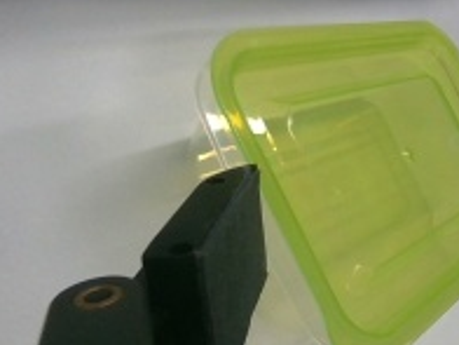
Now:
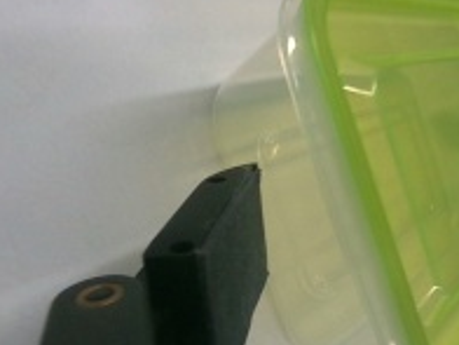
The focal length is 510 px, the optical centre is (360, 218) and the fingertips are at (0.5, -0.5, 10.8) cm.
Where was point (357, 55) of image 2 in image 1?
[283, 98]
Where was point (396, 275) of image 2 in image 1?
[310, 260]
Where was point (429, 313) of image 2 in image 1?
[353, 288]
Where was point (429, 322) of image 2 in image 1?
[358, 294]
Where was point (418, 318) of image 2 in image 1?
[329, 287]
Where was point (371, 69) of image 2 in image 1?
[295, 108]
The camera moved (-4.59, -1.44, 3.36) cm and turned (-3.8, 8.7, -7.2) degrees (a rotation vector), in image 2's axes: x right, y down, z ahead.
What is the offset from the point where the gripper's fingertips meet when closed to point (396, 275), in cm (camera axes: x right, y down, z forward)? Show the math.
In image 1: (310, 260)
Lens distortion: small
Corrected for the turn = (310, 260) rotated by (3.8, -8.7, 7.2) degrees = (228, 215)
Shift in x = 228 - 396 = -168 px
Pixels from centre = 228 - 360 = -132 px
Depth = (focal length * move right - pixels from centre * move ahead) / shift = (510 * (-4.59) - (-132) * 3.36) / (-168) = (-2340.9 - (-443.52)) / (-168) = -1897.38 / (-168) = 11.3 cm
Right of the camera = (x - centre x) * depth / focal length = (396 - 360) * 11.3 / 510 = 0.8 cm
Down from the camera = (y - centre y) * depth / focal length = (275 - 218) * 11.3 / 510 = 1.3 cm
Offset = (right, down, depth) - fingertips = (0.8, 1.3, 11.3) - (0.5, -0.5, 10.8) = (0.3, 1.8, 0.5) cm
Between the fingers? no
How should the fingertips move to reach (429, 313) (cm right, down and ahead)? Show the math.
In image 1: (353, 288)
Lens distortion: small
Corrected for the turn = (353, 288) rotated by (3.8, -8.7, 7.2) degrees = (269, 248)
Shift in x = 269 - 429 = -160 px
Pixels from centre = 269 - 360 = -91 px
Depth = (focal length * move right - pixels from centre * move ahead) / shift = (510 * (-4.59) - (-91) * 3.36) / (-160) = (-2340.9 - (-305.76)) / (-160) = -2035.14 / (-160) = 12.7 cm
Right of the camera = (x - centre x) * depth / focal length = (429 - 360) * 12.7 / 510 = 1.7 cm
Down from the camera = (y - centre y) * depth / focal length = (313 - 218) * 12.7 / 510 = 2.4 cm
Offset = (right, down, depth) - fingertips = (1.7, 2.4, 12.7) - (0.5, -0.5, 10.8) = (1.2, 2.9, 1.9) cm
Between the fingers? no
